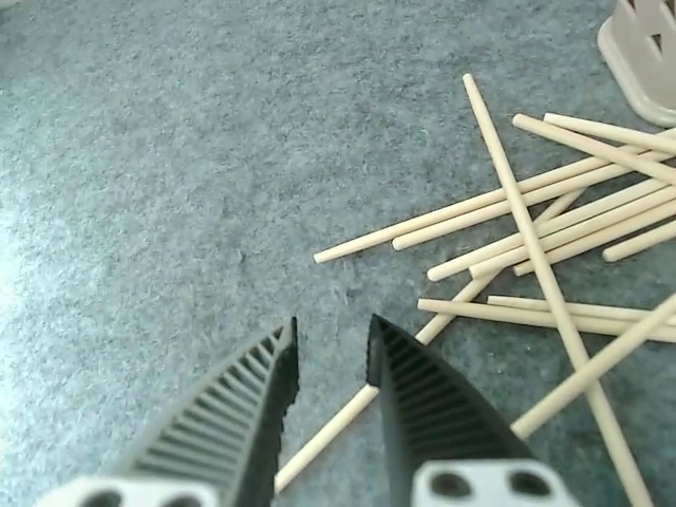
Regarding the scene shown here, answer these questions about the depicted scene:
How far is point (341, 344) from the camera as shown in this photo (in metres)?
0.203

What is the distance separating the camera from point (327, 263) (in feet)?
0.727

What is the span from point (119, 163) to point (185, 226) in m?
0.074

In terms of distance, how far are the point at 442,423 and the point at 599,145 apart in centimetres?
16.0

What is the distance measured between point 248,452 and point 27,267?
0.817 ft

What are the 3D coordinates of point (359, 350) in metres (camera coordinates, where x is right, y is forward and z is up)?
(0.010, 0.201, -0.040)

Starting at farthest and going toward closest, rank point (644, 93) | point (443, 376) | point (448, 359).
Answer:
point (644, 93) > point (448, 359) > point (443, 376)

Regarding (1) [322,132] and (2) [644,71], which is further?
(1) [322,132]

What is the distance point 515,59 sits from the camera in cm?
24.5

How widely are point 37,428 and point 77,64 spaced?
0.841ft

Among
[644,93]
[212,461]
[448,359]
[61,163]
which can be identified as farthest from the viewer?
[61,163]

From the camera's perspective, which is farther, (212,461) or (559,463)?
(559,463)

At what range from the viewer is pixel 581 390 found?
159 millimetres

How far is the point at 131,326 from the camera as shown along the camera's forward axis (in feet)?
0.774

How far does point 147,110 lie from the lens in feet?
0.999

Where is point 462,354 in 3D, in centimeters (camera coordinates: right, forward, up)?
(5.0, 18.9, -3.9)

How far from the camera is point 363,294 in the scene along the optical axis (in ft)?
0.691

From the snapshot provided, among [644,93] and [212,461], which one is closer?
[212,461]

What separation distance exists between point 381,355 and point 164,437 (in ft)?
0.177

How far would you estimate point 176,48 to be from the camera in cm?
32.4

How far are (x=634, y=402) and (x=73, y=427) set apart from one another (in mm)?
233

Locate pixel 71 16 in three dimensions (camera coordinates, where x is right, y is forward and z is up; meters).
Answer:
(-0.212, 0.381, 0.190)

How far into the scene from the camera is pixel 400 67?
26.3cm
